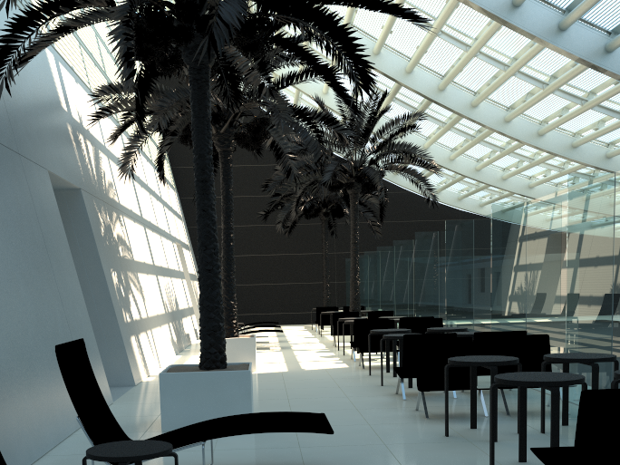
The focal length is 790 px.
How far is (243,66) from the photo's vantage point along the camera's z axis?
11.1 meters

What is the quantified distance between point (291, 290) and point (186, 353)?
14674 mm

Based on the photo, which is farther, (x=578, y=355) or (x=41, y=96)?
(x=41, y=96)

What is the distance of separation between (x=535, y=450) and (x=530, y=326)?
6147 millimetres

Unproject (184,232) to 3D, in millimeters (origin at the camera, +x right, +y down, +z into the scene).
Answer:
(-4952, 17, 31552)

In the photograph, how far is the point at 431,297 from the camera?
1720cm

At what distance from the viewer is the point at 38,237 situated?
9389 mm

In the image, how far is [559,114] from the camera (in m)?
20.3

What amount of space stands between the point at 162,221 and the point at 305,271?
1062 centimetres

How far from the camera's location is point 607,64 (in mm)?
15627

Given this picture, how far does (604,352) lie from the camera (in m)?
8.68

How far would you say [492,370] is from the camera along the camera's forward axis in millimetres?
7434

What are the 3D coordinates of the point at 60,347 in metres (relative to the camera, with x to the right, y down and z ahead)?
(-1.85, 0.84, 5.76)

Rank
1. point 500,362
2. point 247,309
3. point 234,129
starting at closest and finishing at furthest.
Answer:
point 500,362 < point 234,129 < point 247,309

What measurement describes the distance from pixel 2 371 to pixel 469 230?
9.53 meters

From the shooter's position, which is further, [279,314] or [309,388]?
[279,314]

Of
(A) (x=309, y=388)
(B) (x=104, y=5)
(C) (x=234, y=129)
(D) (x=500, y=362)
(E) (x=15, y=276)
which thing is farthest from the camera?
(C) (x=234, y=129)

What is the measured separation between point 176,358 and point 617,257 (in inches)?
455

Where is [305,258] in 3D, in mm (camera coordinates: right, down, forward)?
(-215, 1128, 33856)

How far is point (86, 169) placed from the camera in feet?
45.5

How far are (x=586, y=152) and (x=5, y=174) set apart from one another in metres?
16.8

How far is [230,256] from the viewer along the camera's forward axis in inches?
586

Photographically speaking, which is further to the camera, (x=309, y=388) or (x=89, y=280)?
(x=89, y=280)
